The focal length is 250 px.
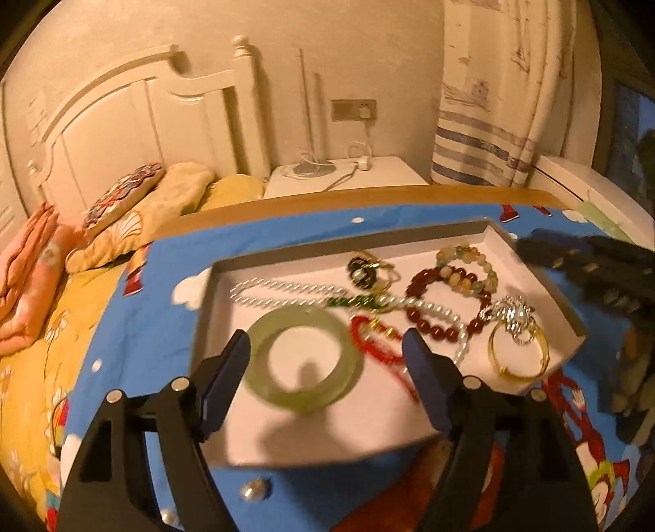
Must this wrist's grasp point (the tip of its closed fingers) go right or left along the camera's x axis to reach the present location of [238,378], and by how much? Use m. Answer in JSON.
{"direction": "left", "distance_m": 0.035}

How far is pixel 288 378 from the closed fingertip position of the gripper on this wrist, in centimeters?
5.4

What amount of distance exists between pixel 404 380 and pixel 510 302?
10.8 centimetres

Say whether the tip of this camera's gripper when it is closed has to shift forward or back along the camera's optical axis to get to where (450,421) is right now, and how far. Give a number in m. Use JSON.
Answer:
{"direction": "back", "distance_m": 0.072}

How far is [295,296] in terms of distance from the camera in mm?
215

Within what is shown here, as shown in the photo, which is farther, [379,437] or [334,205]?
[334,205]

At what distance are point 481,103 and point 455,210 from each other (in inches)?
21.36

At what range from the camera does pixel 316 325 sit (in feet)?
0.600

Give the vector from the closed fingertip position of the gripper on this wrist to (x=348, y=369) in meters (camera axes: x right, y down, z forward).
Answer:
(0.014, 0.027, 0.018)

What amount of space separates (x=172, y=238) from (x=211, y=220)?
0.063m

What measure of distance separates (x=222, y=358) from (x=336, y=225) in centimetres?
22.0

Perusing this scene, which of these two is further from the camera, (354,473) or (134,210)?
(134,210)

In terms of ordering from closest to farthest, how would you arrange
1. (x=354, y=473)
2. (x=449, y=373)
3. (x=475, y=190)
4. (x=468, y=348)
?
1. (x=449, y=373)
2. (x=354, y=473)
3. (x=468, y=348)
4. (x=475, y=190)

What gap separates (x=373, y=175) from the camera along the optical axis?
2.578 feet

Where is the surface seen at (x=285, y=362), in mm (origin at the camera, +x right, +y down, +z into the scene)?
(-29, 65, 168)

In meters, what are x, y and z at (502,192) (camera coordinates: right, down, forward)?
(0.317, -0.138, 0.358)

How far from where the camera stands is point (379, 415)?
0.135 m

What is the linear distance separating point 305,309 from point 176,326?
12.4 cm

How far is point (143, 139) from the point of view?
74.0 cm

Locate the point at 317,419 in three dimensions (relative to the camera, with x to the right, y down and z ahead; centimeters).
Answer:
(-0.6, 9.2, 13.6)

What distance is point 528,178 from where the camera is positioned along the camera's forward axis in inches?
18.13

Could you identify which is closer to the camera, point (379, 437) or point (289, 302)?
point (379, 437)

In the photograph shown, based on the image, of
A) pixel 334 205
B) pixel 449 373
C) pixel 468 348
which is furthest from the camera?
pixel 334 205

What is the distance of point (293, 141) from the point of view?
2.940 ft

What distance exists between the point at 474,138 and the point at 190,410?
0.840 metres

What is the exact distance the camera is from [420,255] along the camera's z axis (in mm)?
240

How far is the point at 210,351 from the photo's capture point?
163 millimetres
